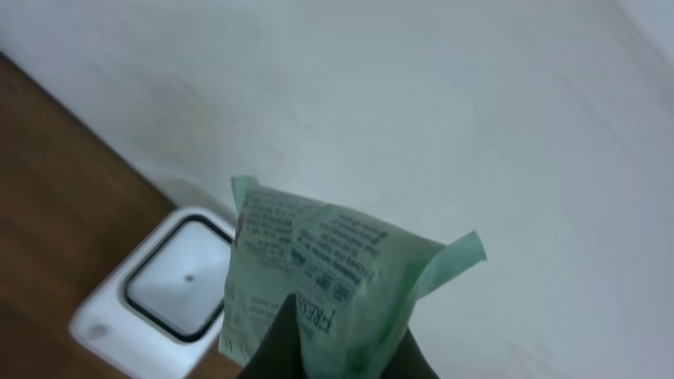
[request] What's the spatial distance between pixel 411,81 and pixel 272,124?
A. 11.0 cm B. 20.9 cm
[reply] A.
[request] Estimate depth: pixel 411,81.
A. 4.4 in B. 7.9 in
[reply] B.
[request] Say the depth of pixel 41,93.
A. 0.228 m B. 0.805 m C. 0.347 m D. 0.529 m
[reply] C.
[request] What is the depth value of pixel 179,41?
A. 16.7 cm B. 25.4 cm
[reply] B.
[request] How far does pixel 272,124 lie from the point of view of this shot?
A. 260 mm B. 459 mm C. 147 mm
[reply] A.
